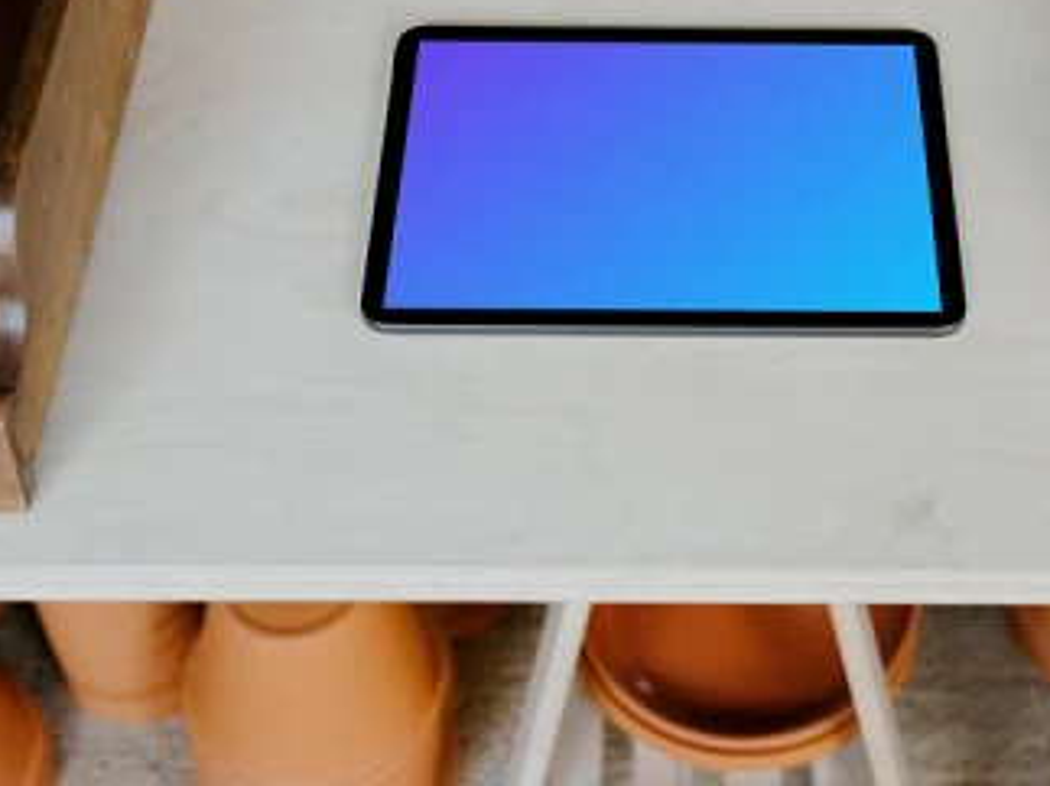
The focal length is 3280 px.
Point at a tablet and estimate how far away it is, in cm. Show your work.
Position in the image: (664, 183)
Opposite edges: (378, 190), (950, 183)
Size in the image = √((950 - 378)² + (190 - 183)²) = 572 px
Physical size ≈ 25.6 cm
Depth = focal length × physical size / size in the image = 3280 × 25.6 / 572 = 146.8 cm
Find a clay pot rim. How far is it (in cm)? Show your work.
Position in the image: (746, 745)
Opposite edges: (609, 716), (898, 686)
Size in the image = √((898 - 609)² + (716 - 686)²) = 291 px
Physical size ≈ 15.3 cm
Depth = focal length × physical size / size in the image = 3280 × 15.3 / 291 = 172.5 cm
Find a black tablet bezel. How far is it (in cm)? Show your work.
Position in the image: (664, 319)
Opposite edges: (378, 183), (950, 209)
Size in the image = √((950 - 378)² + (209 - 183)²) = 573 px
Physical size ≈ 24.7 cm
Depth = focal length × physical size / size in the image = 3280 × 24.7 / 573 = 141.4 cm
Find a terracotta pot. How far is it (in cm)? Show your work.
Position in the image: (733, 680)
Opposite edges: (583, 673), (902, 680)
Size in the image = √((902 - 583)² + (680 - 673)²) = 319 px
Physical size ≈ 17.2 cm
Depth = focal length × physical size / size in the image = 3280 × 17.2 / 319 = 176.9 cm
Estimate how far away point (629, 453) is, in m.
1.374
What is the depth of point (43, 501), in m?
1.363
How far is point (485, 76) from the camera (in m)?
1.507
